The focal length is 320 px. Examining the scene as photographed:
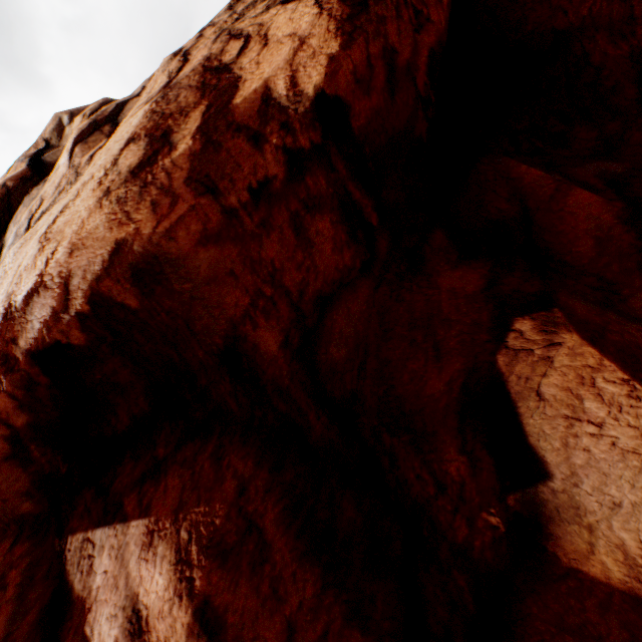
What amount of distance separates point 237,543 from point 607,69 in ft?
23.0

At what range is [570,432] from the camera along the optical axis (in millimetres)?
2264

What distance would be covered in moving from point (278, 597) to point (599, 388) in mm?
2694

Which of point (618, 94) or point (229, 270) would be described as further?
point (618, 94)

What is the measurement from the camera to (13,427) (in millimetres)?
3082

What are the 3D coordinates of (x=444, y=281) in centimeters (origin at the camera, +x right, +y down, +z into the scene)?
(120, -38, 311)

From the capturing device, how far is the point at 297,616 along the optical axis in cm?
228

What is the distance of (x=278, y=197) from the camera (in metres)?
3.14

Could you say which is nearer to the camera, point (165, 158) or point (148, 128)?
point (165, 158)

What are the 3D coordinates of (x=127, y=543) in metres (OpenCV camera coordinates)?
(-1.65, 1.90, 2.74)

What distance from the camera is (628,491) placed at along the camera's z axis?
2127mm

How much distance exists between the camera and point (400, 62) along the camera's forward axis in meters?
3.53

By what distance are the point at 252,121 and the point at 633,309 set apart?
148 inches

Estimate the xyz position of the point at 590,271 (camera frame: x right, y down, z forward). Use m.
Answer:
(2.34, -0.43, 2.79)

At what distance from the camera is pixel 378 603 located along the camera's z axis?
2.36 metres

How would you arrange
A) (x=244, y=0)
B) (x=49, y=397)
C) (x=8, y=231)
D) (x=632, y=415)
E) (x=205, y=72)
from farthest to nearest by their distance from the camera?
(x=8, y=231)
(x=244, y=0)
(x=205, y=72)
(x=49, y=397)
(x=632, y=415)

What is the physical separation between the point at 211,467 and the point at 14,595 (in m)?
1.90

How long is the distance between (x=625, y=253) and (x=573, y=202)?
712 millimetres

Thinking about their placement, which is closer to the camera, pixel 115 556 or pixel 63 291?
pixel 115 556

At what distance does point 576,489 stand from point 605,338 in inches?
42.3

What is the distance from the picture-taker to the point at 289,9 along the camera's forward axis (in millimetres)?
3881

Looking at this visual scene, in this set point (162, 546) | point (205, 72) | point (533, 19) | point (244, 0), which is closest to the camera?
point (162, 546)

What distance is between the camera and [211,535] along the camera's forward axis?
8.39 ft
